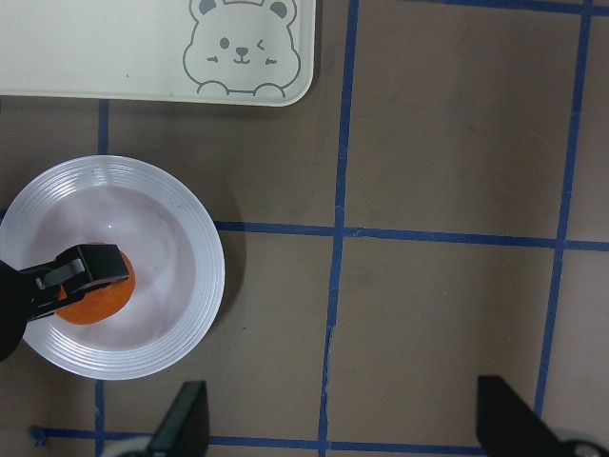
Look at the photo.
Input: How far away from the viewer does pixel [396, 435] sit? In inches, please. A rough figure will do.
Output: 19 in
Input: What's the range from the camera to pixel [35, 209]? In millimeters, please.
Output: 423 mm
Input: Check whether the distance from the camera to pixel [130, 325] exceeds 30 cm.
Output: yep
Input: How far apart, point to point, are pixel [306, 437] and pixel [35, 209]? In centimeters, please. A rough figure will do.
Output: 37 cm
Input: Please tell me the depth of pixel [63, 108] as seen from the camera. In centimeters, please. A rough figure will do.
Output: 44 cm
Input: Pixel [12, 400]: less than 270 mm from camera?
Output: nope
